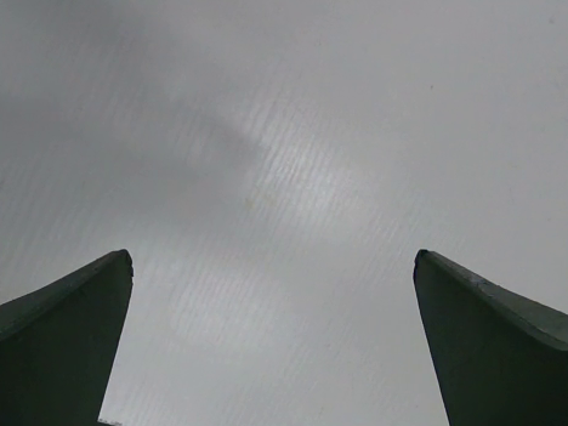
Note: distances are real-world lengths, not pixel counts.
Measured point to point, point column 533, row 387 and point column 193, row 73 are 18 centimetres apart.
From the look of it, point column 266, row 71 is 23 centimetres from the camera.
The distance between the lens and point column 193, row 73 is 22 centimetres.
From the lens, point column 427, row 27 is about 25 centimetres away.
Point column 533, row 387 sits 8 centimetres from the camera.
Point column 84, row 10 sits 20 centimetres from the camera.
